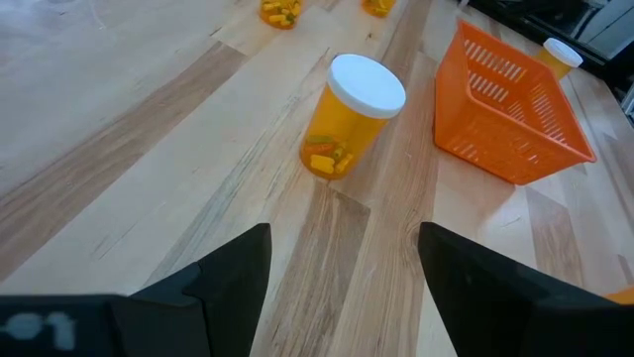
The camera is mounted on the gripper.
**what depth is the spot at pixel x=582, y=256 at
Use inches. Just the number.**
10.2

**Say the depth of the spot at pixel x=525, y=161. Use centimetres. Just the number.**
25.8

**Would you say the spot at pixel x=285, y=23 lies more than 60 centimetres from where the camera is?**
Nope.

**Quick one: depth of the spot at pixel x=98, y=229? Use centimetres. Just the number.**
14.5

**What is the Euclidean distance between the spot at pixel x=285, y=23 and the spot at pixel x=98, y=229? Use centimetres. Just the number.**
24.4

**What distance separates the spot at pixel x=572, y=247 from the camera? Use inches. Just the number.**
10.3

